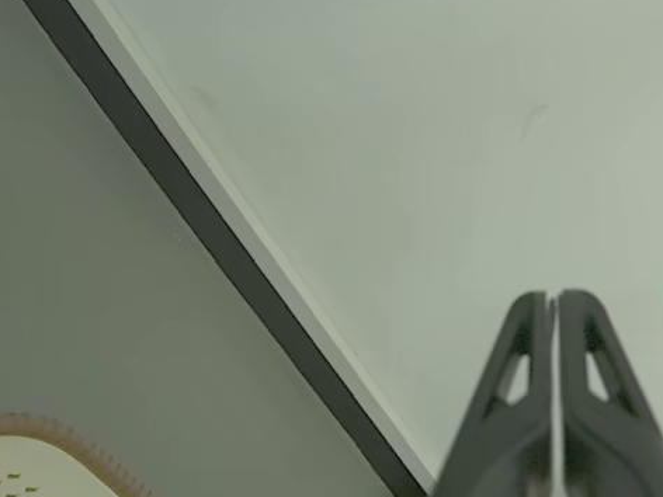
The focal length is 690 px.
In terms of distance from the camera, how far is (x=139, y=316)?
0.68m

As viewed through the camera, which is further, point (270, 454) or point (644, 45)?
point (270, 454)

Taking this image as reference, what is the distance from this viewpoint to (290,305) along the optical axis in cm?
77.2

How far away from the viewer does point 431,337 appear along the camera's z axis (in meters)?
0.75

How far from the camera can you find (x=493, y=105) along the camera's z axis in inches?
23.26

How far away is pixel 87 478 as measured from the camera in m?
0.44

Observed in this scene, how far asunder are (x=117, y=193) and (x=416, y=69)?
30.1 centimetres

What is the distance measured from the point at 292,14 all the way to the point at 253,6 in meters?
0.03

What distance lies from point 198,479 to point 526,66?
47.0cm

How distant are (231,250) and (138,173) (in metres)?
0.11

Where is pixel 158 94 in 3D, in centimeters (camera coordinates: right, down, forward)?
(-15.1, -14.1, 69.5)

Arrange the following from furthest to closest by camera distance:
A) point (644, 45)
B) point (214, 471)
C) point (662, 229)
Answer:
point (214, 471) > point (662, 229) > point (644, 45)

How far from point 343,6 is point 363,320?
331 mm

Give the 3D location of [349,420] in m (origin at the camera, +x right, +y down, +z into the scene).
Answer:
(0.022, 0.205, 0.844)

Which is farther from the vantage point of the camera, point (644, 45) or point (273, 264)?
point (273, 264)

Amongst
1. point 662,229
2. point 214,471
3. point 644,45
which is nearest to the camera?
point 644,45

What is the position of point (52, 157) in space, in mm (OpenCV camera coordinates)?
(-227, -77, 668)

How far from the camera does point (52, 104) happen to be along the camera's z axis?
0.69 meters

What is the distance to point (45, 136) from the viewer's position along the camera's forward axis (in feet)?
2.19

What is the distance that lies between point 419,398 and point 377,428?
7.0cm

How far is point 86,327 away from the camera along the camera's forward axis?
0.64m

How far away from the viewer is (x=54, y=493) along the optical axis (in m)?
0.45

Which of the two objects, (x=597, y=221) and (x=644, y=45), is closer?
(x=644, y=45)
